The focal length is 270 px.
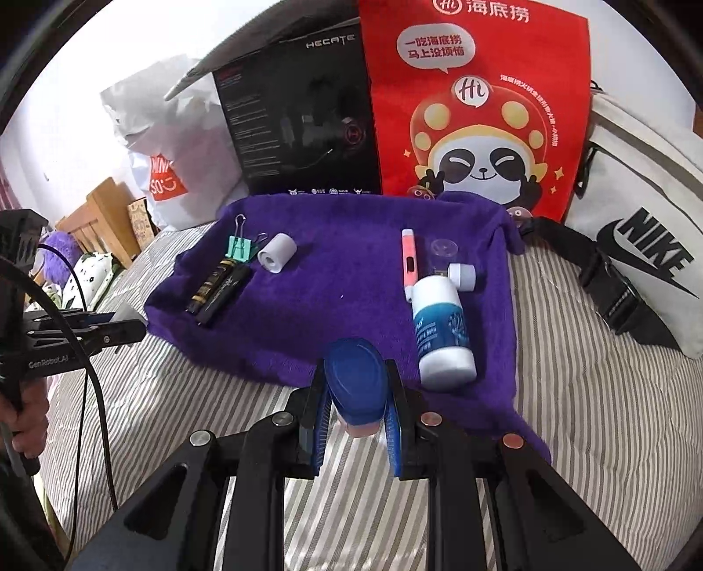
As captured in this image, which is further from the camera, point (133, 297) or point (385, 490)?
point (133, 297)

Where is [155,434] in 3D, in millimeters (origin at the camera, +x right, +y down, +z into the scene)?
(-182, 122, 169)

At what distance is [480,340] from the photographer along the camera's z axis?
18.6 cm

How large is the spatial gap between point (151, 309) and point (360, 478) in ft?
0.816

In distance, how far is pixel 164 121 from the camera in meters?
0.231

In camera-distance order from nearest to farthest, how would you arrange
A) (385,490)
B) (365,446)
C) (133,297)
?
1. (385,490)
2. (365,446)
3. (133,297)

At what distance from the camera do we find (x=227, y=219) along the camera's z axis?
31.7 centimetres

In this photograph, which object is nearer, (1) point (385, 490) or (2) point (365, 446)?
(1) point (385, 490)

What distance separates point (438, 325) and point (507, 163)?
19.7 cm

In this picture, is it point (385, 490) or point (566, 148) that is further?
point (566, 148)

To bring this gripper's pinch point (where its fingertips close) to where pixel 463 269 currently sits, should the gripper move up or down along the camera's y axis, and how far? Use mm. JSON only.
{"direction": "up", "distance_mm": 60}

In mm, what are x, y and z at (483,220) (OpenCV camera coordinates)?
(124, -77, 237)

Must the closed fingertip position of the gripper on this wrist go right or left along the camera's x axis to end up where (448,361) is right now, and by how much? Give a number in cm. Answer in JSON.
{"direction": "right", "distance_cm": 5.2}

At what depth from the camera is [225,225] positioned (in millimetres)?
313

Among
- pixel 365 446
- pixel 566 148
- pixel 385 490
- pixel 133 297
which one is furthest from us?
pixel 133 297

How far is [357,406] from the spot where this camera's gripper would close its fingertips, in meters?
0.043

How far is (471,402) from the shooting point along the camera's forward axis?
5.11 inches

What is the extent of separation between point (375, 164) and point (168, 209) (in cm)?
33.5

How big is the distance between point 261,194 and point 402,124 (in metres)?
0.242

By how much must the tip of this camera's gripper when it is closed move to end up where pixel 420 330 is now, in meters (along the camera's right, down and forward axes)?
(0.040, -0.016, 0.044)

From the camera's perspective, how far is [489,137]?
0.688ft

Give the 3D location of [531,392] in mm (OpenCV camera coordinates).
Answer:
(128, 69, 158)

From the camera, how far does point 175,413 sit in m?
0.183

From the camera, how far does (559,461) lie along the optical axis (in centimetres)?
11.9

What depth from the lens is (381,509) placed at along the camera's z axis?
127 millimetres

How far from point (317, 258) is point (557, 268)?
26.1 cm

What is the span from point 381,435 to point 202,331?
15.6 centimetres
